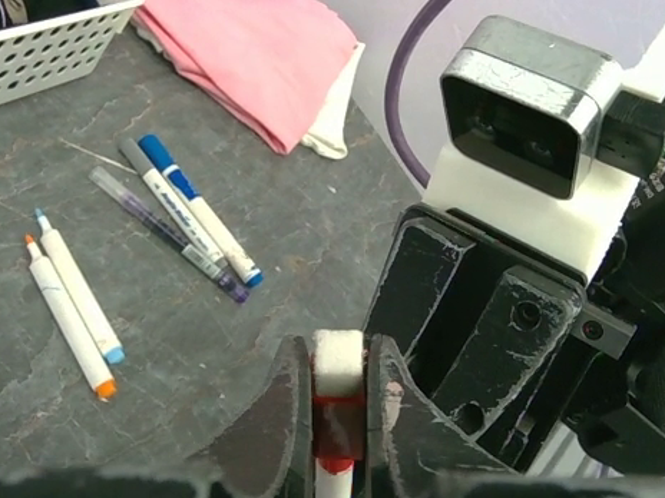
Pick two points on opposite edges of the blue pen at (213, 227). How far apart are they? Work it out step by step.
Actual size ~ 14.2 cm
Endpoints: (144, 138), (257, 284)
Size in the image = sqrt((257 - 144)**2 + (284 - 138)**2) = 185 px
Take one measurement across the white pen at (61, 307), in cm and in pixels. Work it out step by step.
Actual size ~ 11.0 cm
Endpoints: (26, 239), (109, 397)
Size in the image = sqrt((109 - 26)**2 + (397 - 239)**2) = 178 px
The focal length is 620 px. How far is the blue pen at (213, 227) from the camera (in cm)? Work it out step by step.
Distance = focal length * actual size / size in the image = 620 * 14.2 / 185 = 47.6 cm
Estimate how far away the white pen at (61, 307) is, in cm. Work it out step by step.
Distance = focal length * actual size / size in the image = 620 * 11.0 / 178 = 38.3 cm
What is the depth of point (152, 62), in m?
0.55
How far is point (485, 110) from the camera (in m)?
0.17
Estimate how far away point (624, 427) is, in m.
0.26
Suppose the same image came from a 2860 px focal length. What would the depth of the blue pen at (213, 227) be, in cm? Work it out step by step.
Distance = focal length * actual size / size in the image = 2860 * 14.2 / 185 = 219.5 cm
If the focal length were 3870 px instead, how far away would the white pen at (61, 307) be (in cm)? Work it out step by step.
Distance = focal length * actual size / size in the image = 3870 * 11.0 / 178 = 239.2 cm
